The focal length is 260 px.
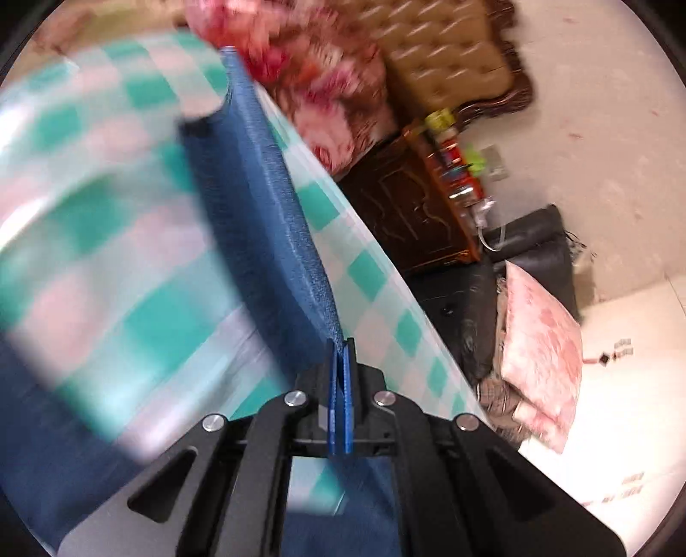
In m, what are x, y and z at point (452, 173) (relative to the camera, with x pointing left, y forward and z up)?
(-0.438, 0.925, 0.431)

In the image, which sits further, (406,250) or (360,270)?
(406,250)

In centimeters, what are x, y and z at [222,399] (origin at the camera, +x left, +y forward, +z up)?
(9.6, 18.0, -9.4)

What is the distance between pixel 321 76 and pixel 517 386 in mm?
1042

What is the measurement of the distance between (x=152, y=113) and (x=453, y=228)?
0.945 m

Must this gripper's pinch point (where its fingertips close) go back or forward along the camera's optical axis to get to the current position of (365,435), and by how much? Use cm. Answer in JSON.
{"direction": "back", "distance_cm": 6.2}

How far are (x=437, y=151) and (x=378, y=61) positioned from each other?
1.433 ft

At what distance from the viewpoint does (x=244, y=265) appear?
0.748 ft

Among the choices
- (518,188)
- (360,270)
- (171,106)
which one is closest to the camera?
(171,106)

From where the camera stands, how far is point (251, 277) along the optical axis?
230mm

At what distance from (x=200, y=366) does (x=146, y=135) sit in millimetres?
222

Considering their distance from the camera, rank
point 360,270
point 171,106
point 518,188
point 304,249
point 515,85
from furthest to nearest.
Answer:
1. point 518,188
2. point 515,85
3. point 360,270
4. point 171,106
5. point 304,249

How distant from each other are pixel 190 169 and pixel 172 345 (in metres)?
0.162

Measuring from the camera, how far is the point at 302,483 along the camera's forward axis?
7.74 inches

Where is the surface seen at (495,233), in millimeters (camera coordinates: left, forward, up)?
(-695, 1043, 219)

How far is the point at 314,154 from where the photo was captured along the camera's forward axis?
1.865ft

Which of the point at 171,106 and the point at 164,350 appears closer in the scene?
the point at 164,350

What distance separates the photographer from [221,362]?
0.190 metres

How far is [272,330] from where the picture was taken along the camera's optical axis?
231 millimetres

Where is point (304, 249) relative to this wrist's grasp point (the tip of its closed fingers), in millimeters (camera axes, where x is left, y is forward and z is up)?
(21, 11, 52)

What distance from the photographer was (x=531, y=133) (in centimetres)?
83.9

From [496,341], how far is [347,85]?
0.923m

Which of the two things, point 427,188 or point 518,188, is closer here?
point 427,188

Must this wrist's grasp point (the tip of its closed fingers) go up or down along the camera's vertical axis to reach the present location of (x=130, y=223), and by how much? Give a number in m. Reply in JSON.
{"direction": "up", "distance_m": 0.081}

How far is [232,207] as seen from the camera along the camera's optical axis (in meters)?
0.231

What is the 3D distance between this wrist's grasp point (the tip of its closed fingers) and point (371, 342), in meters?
0.198

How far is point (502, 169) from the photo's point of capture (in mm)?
1028
